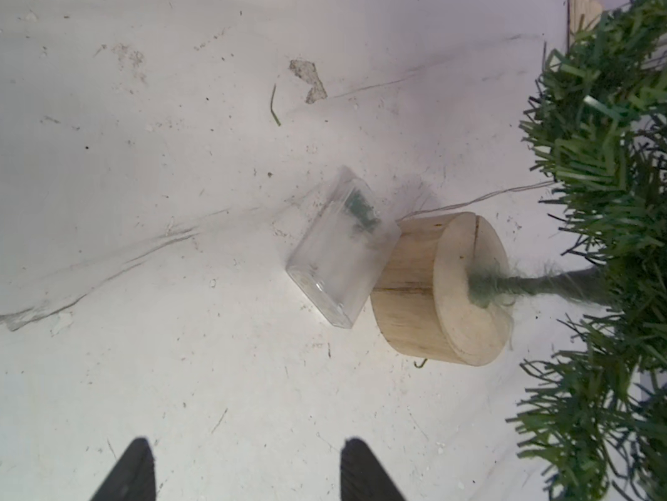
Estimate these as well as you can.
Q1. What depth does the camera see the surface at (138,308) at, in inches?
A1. About 7.6 in.

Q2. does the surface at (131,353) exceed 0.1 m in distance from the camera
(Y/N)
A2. Y.

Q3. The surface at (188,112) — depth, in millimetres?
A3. About 217 mm.

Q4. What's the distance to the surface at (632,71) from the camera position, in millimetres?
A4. About 166 mm.

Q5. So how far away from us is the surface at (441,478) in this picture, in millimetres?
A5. About 343 mm.

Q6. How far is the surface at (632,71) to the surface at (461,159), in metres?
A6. About 0.235 m.

